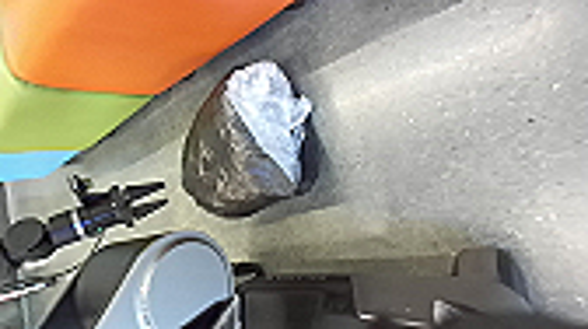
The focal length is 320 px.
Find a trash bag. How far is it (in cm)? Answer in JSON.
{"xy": [246, 138], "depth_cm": 60.6}
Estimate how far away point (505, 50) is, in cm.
50.7
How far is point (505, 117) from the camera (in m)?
0.512
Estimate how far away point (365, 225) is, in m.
0.671
